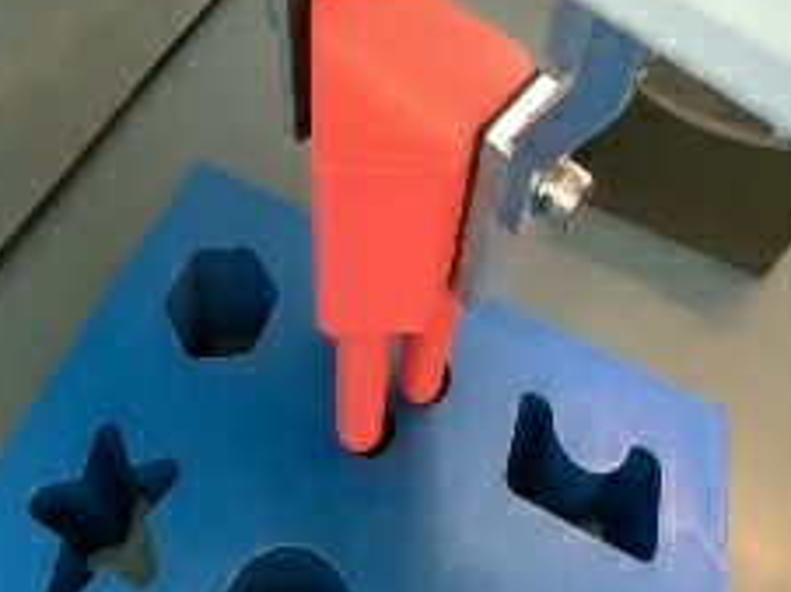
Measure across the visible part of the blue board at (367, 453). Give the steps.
True span ≈ 24.6 cm
Edges: (1, 453), (722, 453)
Span in pixels = 722 - 1 = 721 px
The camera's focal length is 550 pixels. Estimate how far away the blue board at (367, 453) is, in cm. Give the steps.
Depth = focal length · true span / span in pixels = 550 · 24.6 / 721 = 18.8 cm
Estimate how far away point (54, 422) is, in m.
0.18
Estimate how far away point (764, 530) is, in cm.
22.9
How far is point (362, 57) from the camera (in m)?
0.12
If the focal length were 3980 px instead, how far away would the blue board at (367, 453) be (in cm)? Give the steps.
Depth = focal length · true span / span in pixels = 3980 · 24.6 / 721 = 135.8 cm
